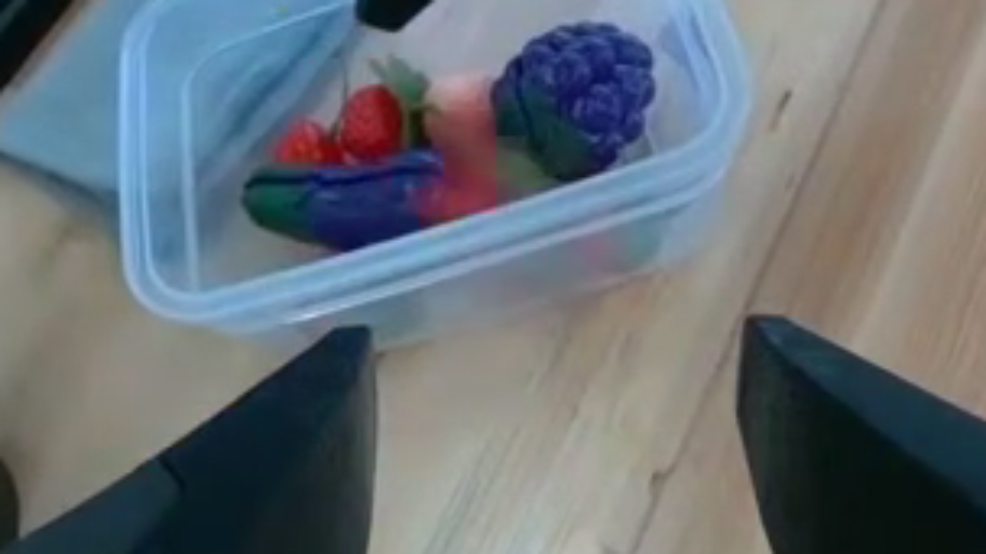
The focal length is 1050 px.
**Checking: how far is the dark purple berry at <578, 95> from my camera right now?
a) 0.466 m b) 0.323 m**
b

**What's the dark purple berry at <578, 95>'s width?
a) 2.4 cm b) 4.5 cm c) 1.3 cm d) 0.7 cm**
b

